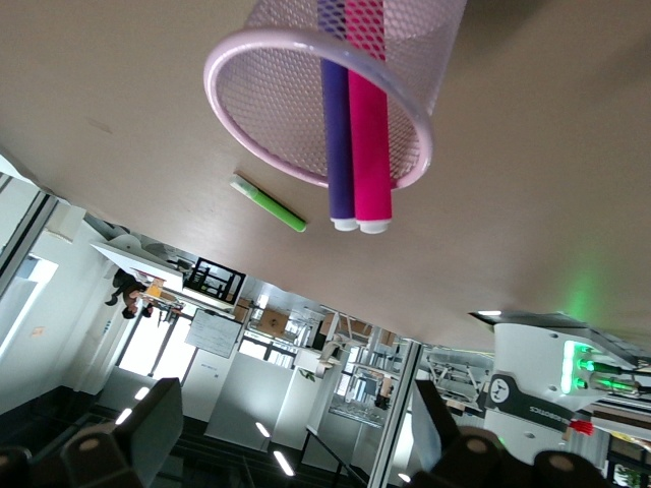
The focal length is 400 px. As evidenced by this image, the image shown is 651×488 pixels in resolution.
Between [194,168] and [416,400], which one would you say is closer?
[416,400]

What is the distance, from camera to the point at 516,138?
0.257 meters

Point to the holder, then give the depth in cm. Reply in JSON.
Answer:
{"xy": [276, 113], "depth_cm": 17.8}

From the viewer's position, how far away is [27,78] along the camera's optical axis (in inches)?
17.01

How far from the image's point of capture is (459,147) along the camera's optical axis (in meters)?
0.288

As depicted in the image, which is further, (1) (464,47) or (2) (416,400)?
(1) (464,47)

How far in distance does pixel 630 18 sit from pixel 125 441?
0.248 metres

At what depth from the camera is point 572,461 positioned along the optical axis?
0.095 metres

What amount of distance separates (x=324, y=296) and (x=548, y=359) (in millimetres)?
594

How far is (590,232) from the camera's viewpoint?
1.086 ft

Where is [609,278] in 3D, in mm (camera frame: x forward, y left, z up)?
(397, -287, -33)

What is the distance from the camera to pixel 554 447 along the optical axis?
0.564 m

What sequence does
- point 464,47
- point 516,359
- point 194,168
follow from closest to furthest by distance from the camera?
1. point 464,47
2. point 194,168
3. point 516,359

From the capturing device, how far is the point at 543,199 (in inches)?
12.22

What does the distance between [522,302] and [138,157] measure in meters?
0.580

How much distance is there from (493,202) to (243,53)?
0.263 m

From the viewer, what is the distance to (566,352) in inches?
23.13

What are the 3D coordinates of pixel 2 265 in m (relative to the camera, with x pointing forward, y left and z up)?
(1.007, 0.841, -0.052)
